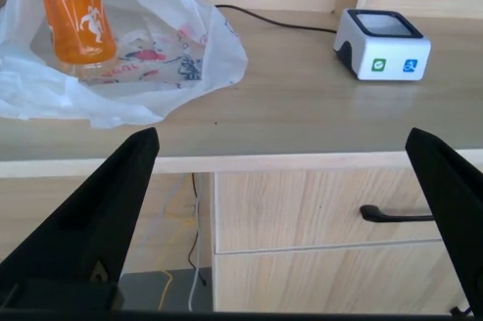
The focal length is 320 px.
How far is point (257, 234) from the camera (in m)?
0.365
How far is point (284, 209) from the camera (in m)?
0.344
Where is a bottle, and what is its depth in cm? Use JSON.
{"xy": [83, 42], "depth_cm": 36.6}
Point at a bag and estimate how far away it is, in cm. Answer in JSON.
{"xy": [181, 56], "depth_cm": 44.2}
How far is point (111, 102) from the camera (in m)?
0.265
